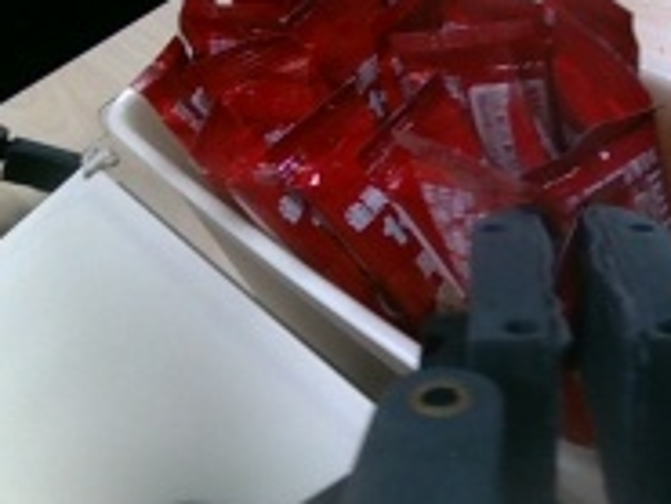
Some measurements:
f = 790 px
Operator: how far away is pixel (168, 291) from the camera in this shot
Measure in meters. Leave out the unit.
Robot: 0.176
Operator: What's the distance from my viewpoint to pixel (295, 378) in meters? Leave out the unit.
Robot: 0.147
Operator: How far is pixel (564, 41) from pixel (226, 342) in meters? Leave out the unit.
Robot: 0.085
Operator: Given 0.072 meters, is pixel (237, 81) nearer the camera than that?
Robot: no
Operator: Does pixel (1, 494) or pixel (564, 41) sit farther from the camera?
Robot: pixel (1, 494)
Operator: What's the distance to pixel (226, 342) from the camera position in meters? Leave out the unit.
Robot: 0.160
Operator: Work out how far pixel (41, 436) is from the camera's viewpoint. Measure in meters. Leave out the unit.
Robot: 0.169
